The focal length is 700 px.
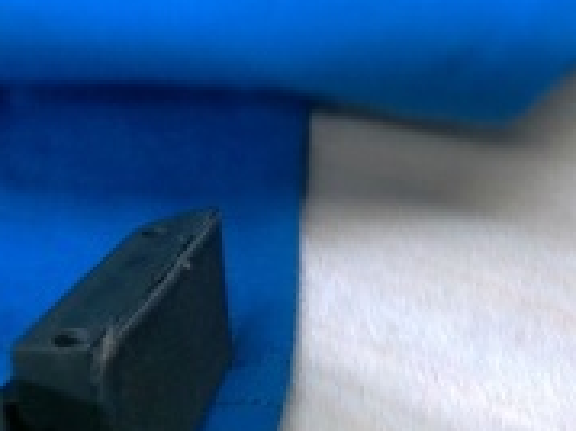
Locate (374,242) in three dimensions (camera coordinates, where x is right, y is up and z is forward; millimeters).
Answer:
(15, -5, 116)

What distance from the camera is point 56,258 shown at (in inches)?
4.01

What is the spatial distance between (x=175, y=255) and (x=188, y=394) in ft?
0.05

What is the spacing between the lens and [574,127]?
121mm

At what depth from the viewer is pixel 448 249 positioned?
114 millimetres

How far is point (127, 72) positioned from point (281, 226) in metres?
0.03

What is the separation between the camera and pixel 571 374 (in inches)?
4.01

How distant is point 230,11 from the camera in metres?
0.10

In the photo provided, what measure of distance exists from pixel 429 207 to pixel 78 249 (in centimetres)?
5.5

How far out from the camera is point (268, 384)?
0.312ft

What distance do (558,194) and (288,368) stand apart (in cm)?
5.5

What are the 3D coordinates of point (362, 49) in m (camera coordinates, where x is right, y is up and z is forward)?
(0.011, 0.024, 0.099)

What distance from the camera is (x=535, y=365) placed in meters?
0.10

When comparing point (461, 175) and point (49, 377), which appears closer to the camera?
point (49, 377)

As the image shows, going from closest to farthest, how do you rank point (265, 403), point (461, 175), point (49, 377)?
point (49, 377) < point (265, 403) < point (461, 175)

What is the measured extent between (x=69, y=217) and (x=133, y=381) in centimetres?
4.4

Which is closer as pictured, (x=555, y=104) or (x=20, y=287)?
(x=20, y=287)

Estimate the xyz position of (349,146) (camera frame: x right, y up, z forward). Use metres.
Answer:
(0.011, 0.012, 0.125)

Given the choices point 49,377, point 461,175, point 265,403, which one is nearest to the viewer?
point 49,377

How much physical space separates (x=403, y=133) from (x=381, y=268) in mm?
27

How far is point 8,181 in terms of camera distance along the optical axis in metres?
0.11

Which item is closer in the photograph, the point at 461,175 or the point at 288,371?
the point at 288,371

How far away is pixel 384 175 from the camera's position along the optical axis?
122mm
